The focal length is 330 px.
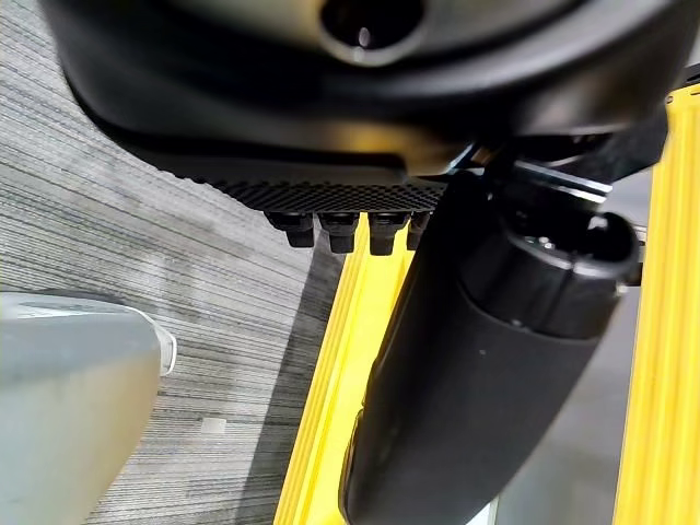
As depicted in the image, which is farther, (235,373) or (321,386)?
(235,373)

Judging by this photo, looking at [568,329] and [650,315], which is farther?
[650,315]

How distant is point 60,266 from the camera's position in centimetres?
45.2

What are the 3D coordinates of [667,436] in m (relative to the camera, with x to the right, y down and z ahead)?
(0.229, 0.123, 0.252)

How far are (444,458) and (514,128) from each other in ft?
0.303

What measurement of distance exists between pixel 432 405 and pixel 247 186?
76 mm

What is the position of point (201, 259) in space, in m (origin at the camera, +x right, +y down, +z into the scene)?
(-0.288, -0.029, 0.576)

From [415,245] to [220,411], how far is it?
586mm

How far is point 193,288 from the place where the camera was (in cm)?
56.7

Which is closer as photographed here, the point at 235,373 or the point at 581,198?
the point at 581,198

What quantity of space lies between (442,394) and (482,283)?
0.036 meters

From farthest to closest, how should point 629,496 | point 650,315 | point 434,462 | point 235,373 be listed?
point 235,373
point 650,315
point 629,496
point 434,462

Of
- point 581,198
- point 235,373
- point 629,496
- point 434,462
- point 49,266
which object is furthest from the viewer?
point 235,373

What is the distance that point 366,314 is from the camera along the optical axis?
0.560m

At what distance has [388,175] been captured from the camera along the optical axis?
0.224 ft

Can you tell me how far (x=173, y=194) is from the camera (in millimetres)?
545

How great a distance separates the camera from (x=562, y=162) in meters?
0.060

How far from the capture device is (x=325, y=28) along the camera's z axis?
0.043 m

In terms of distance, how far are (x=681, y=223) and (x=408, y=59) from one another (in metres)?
0.367

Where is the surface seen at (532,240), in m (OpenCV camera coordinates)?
(0.033, -0.007, 0.067)

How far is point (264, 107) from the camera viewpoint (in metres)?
0.052

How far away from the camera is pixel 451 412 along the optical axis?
0.308 feet

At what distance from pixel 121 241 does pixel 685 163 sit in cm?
69.4
